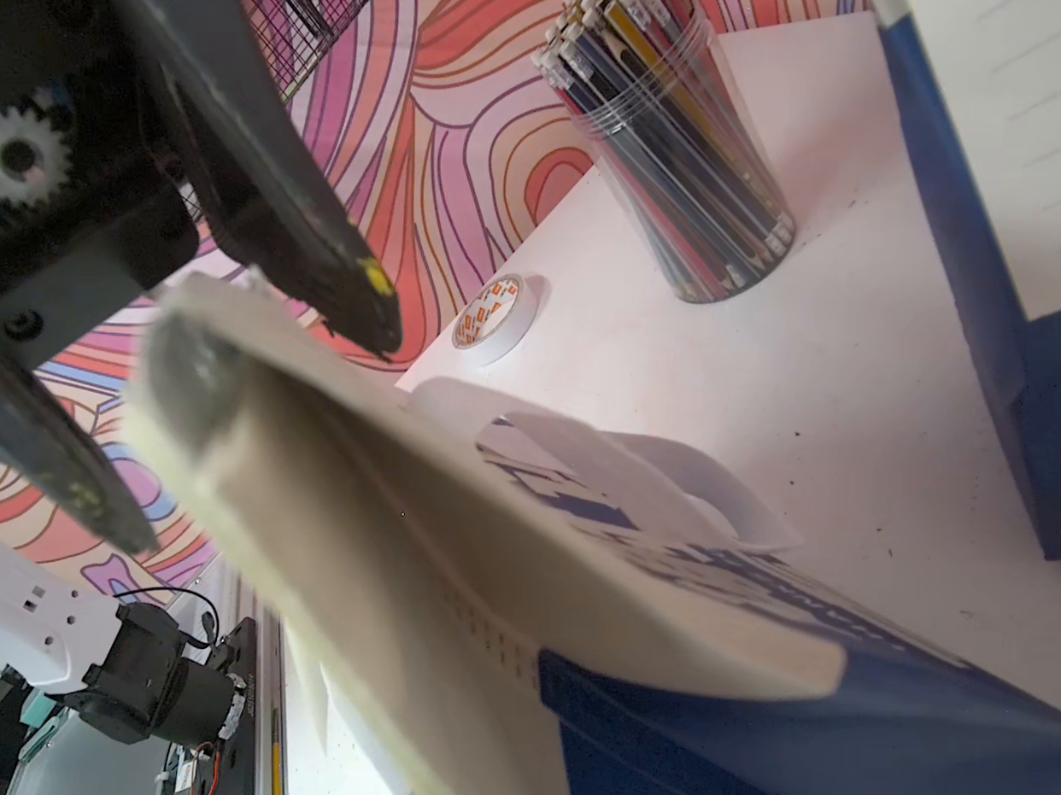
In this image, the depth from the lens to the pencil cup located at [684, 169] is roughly 33.8 centimeters.
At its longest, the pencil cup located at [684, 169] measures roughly 15.1 centimeters.
